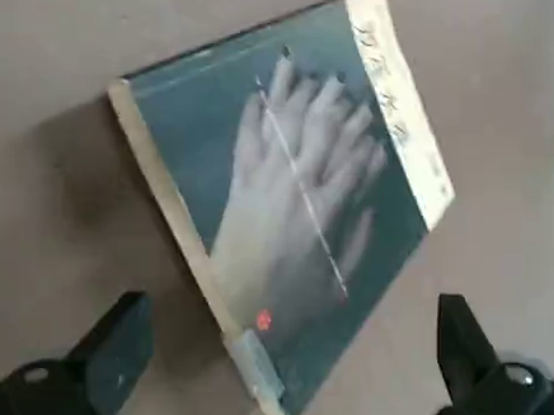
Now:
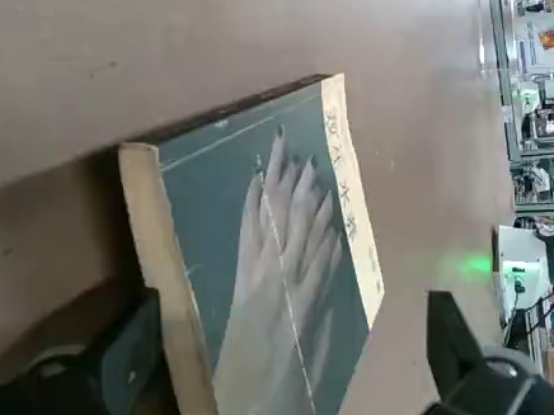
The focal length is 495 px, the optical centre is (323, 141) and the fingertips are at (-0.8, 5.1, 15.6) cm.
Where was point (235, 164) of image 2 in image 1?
[225, 86]
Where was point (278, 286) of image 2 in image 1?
[292, 188]
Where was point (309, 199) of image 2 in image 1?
[333, 111]
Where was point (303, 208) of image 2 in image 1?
[323, 119]
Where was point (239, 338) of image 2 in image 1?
[240, 229]
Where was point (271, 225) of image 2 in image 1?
[277, 136]
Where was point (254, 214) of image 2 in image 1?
[254, 127]
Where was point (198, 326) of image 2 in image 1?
[188, 219]
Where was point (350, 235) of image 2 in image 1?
[398, 142]
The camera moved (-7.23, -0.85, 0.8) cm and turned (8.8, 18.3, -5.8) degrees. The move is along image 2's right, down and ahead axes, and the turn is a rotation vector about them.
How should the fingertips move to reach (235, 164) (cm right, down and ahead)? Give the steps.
Match in image 1: (225, 86)
Lens distortion: small
Corrected for the turn = (225, 86) rotated by (-8.8, -18.3, 5.8) degrees = (48, 141)
Shift in x = 48 − 235 = -187 px
Pixels from centre = 48 − 323 = -275 px
Depth = (focal length × move right − pixels from centre × move ahead) ÷ shift = (495 × (-7.23) − (-275) × 0.8) ÷ (-187) = (-3578.85 − (-220)) ÷ (-187) = -3358.85 ÷ (-187) = 18.0 cm
Right of the camera = (x − centre x) × depth ÷ focal length = (235 − 323) × 18.0 ÷ 495 = -3.2 cm
Down from the camera = (y − centre y) × depth ÷ focal length = (164 − 141) × 18.0 ÷ 495 = 0.8 cm
Offset = (right, down, depth) − fingertips = (-3.2, 0.8, 18.0) − (-0.8, 5.1, 15.6) = (-2.4, -4.3, 2.4) cm
Between the fingers? no
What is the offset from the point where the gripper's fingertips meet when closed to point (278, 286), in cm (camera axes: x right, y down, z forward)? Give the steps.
Match in image 1: (292, 188)
Lens distortion: small
Corrected for the turn = (292, 188) rotated by (-8.8, -18.3, 5.8) degrees = (111, 261)
Shift in x = 111 − 278 = -167 px
Pixels from centre = 111 − 323 = -212 px
Depth = (focal length × move right − pixels from centre × move ahead) ÷ shift = (495 × (-7.23) − (-212) × 0.8) ÷ (-167) = (-3578.85 − (-169.6)) ÷ (-167) = -3409.25 ÷ (-167) = 20.4 cm
Right of the camera = (x − centre x) × depth ÷ focal length = (278 − 323) × 20.4 ÷ 495 = -1.9 cm
Down from the camera = (y − centre y) × depth ÷ focal length = (286 − 141) × 20.4 ÷ 495 = 6.0 cm
Offset = (right, down, depth) − fingertips = (-1.9, 6.0, 20.4) − (-0.8, 5.1, 15.6) = (-1.1, 0.9, 4.8) cm
Between the fingers? no
